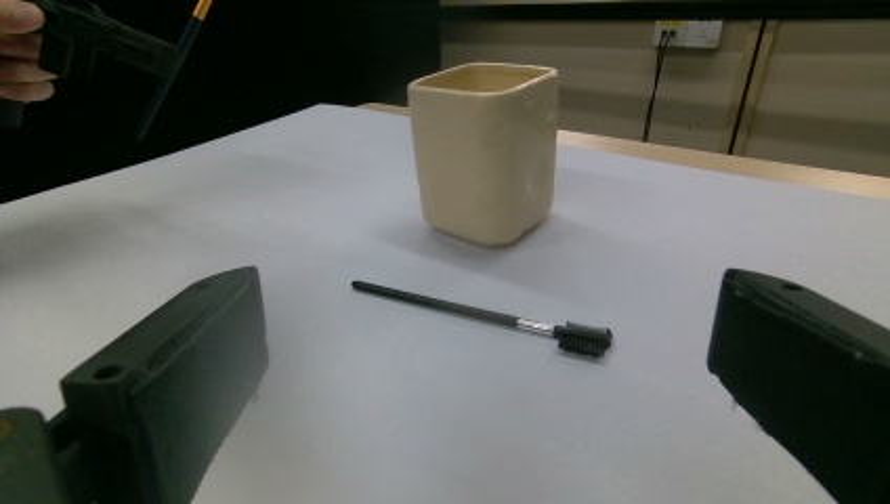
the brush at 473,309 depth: 26.8 cm.
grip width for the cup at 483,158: 9.8 cm.
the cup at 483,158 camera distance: 28.3 cm.
